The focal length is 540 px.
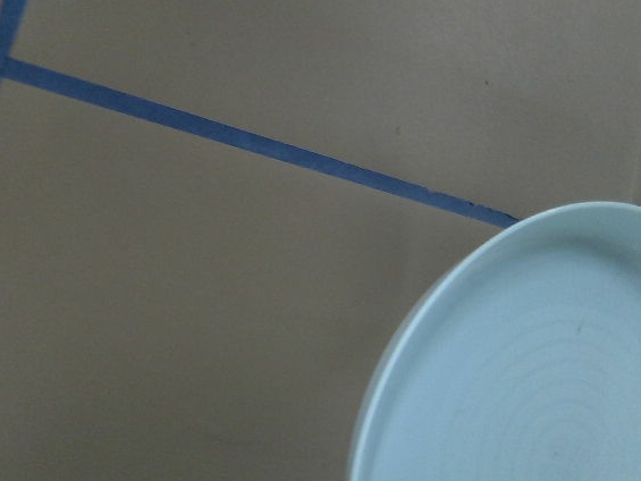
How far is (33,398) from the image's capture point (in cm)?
24.1

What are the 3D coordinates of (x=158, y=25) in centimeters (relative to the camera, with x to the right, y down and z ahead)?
(-8.2, -10.8, 26.8)

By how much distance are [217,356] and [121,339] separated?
1.87 inches

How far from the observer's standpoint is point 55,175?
248 mm

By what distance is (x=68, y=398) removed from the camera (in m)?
0.246

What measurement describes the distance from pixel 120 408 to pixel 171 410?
0.024 meters

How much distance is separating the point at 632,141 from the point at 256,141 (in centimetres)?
27.4

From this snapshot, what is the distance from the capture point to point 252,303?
0.919ft

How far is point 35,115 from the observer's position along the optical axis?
246mm

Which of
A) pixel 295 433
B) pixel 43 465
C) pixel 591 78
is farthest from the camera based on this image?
pixel 591 78

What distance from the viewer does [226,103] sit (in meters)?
0.279

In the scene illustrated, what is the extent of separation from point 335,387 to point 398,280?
0.071m

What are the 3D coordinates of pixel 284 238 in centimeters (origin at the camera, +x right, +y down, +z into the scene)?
(-2.0, -0.1, 28.8)

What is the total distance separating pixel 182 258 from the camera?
0.268 m

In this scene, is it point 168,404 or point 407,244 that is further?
point 407,244

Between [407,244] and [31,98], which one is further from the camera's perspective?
[407,244]

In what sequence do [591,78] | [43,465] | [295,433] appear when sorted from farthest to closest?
1. [591,78]
2. [295,433]
3. [43,465]

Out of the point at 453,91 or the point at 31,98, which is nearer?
the point at 31,98

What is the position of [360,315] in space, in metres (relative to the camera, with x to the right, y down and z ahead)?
(0.022, 0.043, 0.303)

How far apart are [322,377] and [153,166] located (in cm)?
14.3

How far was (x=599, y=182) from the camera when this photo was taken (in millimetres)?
370

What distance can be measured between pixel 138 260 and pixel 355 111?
5.69 inches

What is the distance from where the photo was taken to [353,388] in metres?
0.300
